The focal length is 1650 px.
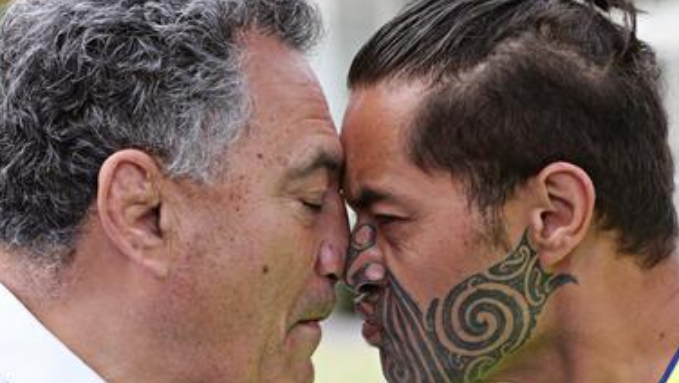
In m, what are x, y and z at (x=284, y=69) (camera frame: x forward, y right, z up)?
(2.71, -0.09, 0.20)

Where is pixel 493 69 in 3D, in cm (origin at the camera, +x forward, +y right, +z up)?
(272, 25, 20)

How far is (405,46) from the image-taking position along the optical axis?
2801 millimetres

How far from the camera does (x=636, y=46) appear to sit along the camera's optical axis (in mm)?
2782

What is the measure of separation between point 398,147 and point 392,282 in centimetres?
25

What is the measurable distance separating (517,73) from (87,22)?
70 cm

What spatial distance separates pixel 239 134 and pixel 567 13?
594 mm

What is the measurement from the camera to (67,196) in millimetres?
2531

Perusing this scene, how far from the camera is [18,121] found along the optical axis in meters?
2.55

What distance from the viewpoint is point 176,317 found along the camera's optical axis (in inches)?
102

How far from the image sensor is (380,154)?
9.17 ft

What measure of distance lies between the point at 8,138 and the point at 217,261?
38 centimetres

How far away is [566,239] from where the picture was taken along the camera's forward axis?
2742 mm

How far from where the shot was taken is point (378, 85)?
2.84m

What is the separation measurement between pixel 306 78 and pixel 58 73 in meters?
0.45

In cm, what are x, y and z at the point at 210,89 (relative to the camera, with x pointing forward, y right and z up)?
(258, -20, 16)

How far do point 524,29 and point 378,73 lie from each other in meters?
0.27

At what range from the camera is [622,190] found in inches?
108
